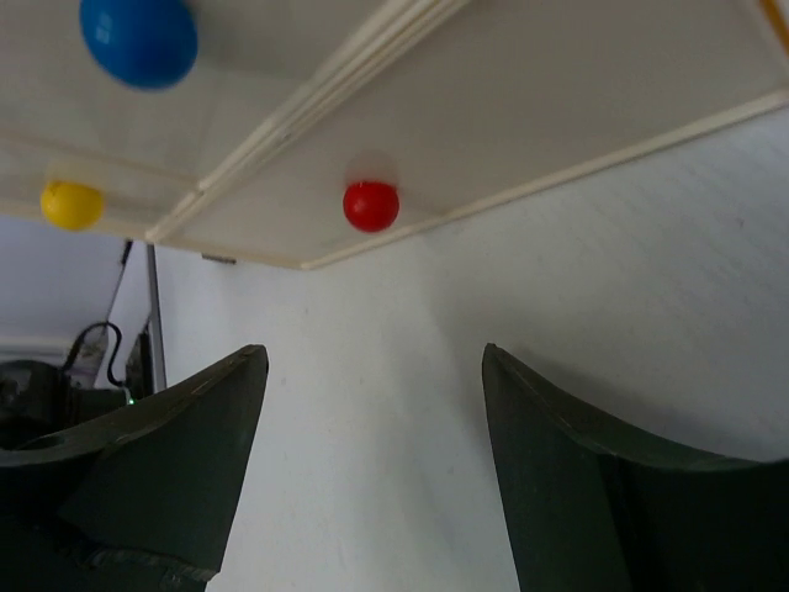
Moving at the same steady speed straight from the camera, which could the gripper reach last, the yellow knob at (72, 206) or the blue knob at (141, 40)? Answer in JSON.
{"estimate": "the yellow knob"}
If the camera fired its flash, would the yellow knob at (72, 206) catch less of that light than the blue knob at (141, 40)? Answer in JSON.
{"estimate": "yes"}
